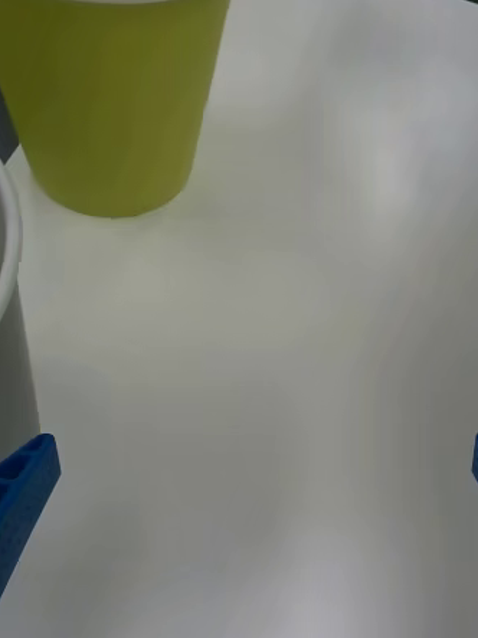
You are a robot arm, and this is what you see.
- Kindly provide the distance between the green bin at (101, 68) and pixel (281, 203).
[A] 24.5 cm
[B] 14.0 cm
- A
- Pixel (475, 329) nearer to the lens than the green bin at (101, 68)?
[A] No
[B] Yes
- A
- Distance of pixel (281, 203) from the lens?
[A] 32.8 cm
[B] 56.9 cm
- B
